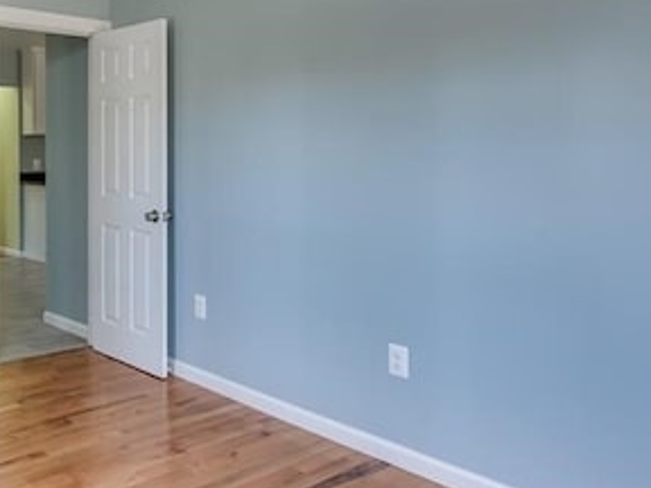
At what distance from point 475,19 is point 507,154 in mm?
512

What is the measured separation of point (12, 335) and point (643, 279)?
3720 mm

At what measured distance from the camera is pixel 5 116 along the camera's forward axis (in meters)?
7.64

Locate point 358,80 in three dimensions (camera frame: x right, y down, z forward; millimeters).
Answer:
(126, -701, 2953)

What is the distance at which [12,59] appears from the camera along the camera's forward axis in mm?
7064

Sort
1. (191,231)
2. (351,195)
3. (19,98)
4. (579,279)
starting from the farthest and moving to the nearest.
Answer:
(19,98)
(191,231)
(351,195)
(579,279)

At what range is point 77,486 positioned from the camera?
254 cm

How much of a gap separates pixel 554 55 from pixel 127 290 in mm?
2586

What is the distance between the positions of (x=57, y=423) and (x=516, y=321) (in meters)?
2.01

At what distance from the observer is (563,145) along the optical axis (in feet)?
8.10

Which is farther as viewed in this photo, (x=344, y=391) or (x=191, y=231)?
(x=191, y=231)

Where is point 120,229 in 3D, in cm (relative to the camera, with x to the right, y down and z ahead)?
(-122, -8, 395)

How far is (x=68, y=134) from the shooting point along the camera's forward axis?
4500 millimetres

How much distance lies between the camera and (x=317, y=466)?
9.60 feet

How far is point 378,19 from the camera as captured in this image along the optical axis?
286 cm

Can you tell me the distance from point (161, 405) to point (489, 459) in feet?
5.02

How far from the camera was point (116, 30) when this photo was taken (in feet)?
12.6

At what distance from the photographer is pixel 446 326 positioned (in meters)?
2.81

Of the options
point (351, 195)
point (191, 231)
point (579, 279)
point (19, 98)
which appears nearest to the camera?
point (579, 279)

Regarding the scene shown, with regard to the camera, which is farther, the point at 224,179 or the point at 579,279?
the point at 224,179

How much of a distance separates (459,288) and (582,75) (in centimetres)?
86

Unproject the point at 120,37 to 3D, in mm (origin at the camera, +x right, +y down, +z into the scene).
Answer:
(-1200, -1223, 3804)

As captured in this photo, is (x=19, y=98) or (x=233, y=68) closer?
(x=233, y=68)
